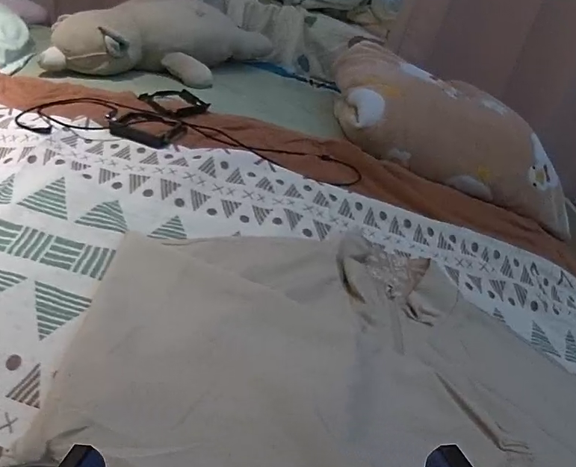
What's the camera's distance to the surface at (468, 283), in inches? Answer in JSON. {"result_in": 27}
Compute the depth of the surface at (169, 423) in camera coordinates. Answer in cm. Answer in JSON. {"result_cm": 33}
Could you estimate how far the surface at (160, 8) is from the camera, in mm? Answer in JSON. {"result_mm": 1068}
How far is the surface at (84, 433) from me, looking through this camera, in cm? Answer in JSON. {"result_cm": 28}
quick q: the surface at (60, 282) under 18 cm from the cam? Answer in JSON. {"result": false}
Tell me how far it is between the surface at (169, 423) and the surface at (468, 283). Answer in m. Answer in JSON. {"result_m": 0.54}
